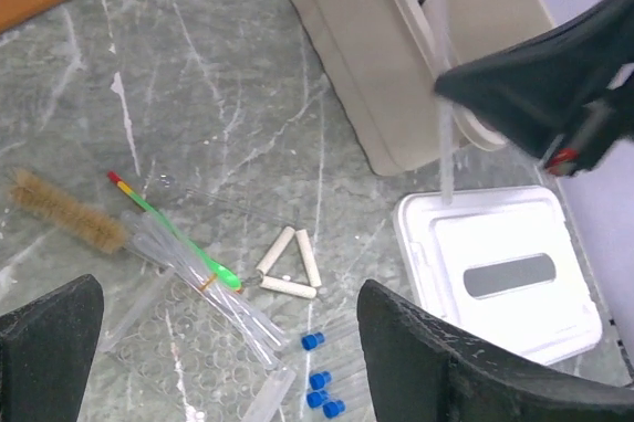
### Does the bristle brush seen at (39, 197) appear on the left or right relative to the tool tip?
The bristle brush seen at (39, 197)? left.

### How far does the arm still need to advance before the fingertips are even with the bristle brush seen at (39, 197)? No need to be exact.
0.16 m ahead.

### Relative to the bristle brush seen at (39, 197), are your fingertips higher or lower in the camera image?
The fingertips are lower in the camera image.

